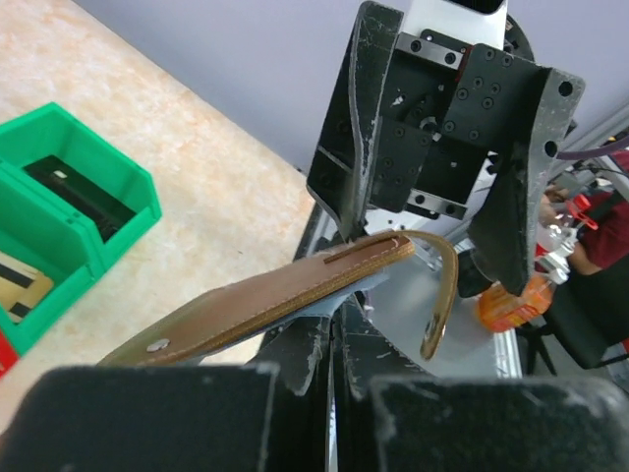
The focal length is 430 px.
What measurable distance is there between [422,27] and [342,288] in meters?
0.176

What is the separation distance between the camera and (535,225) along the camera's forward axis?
187mm

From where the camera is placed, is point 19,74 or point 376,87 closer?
point 376,87

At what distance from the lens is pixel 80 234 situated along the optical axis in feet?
1.476

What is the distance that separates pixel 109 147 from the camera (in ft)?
1.754

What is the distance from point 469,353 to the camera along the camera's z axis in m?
0.878

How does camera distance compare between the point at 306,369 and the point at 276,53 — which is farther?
the point at 276,53

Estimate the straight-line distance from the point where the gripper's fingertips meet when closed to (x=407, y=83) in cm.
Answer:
14.0

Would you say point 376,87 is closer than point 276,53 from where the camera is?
Yes

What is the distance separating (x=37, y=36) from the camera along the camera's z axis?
0.672 m

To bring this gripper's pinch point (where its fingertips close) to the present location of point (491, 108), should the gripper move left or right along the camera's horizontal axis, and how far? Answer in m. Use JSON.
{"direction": "right", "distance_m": 0.090}

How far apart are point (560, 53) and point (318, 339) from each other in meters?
0.813

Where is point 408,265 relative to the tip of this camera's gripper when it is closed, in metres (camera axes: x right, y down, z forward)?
(0.203, 0.047, 0.787)

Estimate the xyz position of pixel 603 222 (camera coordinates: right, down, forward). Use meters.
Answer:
(1.054, -0.048, 1.488)

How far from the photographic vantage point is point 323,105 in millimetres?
832

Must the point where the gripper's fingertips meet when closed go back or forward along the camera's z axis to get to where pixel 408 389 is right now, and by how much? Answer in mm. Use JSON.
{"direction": "back", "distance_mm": 116}

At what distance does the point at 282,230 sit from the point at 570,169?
2.490ft

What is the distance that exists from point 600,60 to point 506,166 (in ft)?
2.214

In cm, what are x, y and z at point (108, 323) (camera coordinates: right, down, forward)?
(-23.5, 10.0, 49.3)

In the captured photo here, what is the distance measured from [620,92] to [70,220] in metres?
0.878

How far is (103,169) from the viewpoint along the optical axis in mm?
549

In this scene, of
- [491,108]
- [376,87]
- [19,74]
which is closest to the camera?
[376,87]

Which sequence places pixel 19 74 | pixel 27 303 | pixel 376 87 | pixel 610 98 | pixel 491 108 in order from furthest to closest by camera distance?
pixel 610 98
pixel 19 74
pixel 27 303
pixel 491 108
pixel 376 87

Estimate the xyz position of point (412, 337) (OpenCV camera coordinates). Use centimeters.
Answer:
(18.7, 19.4, 80.2)

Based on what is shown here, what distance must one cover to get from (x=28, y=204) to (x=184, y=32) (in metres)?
0.505

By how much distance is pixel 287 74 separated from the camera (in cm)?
80.8

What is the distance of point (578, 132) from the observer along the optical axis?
2.560 ft
